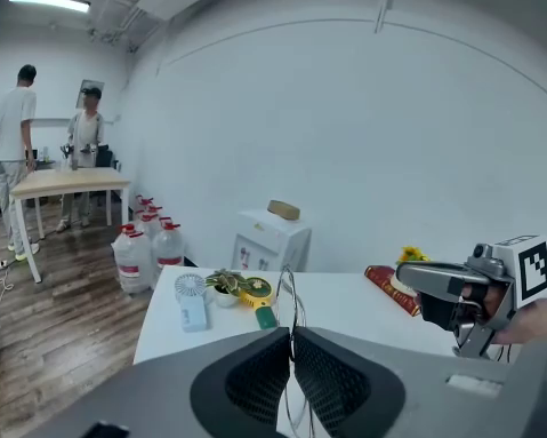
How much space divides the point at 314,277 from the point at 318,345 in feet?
1.78

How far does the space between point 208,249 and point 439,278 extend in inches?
60.23

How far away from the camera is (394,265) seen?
2.402 feet

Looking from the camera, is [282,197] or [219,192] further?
[219,192]

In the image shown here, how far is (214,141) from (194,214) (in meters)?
0.64

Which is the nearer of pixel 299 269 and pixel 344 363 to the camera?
pixel 344 363

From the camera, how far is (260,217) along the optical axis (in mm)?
804

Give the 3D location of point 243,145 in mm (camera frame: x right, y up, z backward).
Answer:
(-211, 510, -1179)

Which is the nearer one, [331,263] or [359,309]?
[359,309]

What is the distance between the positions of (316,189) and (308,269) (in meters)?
0.47

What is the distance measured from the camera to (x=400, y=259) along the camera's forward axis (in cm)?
58.4

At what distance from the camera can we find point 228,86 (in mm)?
1229

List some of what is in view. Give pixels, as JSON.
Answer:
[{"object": "thin wire glasses", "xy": [294, 296]}]

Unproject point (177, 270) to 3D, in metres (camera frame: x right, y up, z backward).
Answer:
(-0.263, -0.133, -0.432)

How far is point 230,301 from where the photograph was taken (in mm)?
346

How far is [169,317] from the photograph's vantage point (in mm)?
289

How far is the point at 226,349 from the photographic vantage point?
6.8 cm

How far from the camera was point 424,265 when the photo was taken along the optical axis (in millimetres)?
148
